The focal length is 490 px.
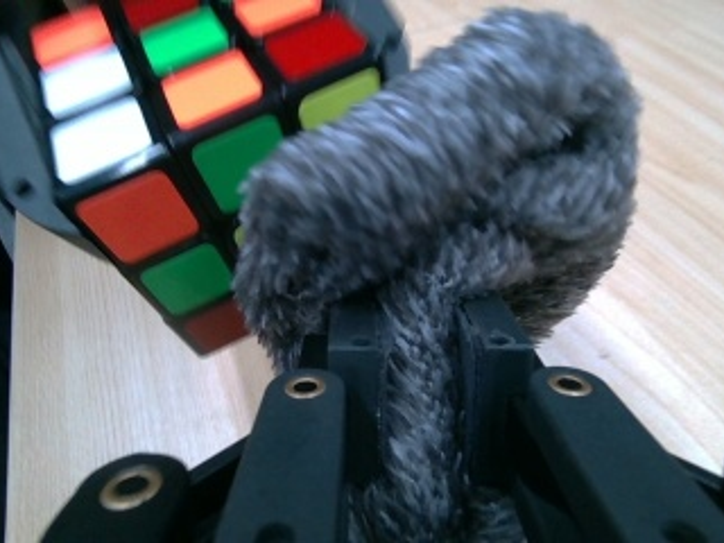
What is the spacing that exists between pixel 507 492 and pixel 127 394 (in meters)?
0.176

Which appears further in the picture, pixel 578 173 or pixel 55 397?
pixel 55 397

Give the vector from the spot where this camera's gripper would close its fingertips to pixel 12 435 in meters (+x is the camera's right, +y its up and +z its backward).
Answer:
(-0.149, -0.057, -0.082)

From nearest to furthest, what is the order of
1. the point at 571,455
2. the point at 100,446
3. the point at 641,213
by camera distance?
the point at 571,455 → the point at 100,446 → the point at 641,213

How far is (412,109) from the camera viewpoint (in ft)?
0.254

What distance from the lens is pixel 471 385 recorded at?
0.252 feet

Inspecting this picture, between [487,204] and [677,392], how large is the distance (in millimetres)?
165

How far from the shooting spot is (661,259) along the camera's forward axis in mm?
238

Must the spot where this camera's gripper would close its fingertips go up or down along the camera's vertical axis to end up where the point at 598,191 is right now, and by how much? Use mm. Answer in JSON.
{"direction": "up", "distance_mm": 23}

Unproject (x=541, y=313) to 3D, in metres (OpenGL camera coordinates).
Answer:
(0.039, -0.009, -0.105)

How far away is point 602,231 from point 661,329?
0.156m

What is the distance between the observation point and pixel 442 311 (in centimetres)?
8.4

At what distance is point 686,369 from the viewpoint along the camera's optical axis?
0.200m

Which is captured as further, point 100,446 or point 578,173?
point 100,446

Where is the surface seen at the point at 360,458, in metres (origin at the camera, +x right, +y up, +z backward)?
(0.000, -0.029, -0.076)

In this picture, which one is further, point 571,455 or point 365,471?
point 365,471

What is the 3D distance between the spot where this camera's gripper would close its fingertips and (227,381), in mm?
121

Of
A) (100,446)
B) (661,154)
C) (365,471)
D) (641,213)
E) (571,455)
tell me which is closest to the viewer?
(571,455)

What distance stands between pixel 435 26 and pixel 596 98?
1.179 ft

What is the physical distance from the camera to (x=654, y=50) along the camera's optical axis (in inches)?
14.22

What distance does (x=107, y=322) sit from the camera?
228 millimetres

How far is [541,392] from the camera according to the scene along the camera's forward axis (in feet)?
0.223

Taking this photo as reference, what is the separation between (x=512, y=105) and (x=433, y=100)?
13mm

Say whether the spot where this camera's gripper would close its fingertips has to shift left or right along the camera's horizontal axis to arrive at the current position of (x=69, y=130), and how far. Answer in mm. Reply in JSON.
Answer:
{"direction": "left", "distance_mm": 60}

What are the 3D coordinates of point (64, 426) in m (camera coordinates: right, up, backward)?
(-0.119, -0.062, -0.196)

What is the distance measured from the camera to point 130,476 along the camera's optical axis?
59 mm

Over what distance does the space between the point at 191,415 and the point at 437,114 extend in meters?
0.167
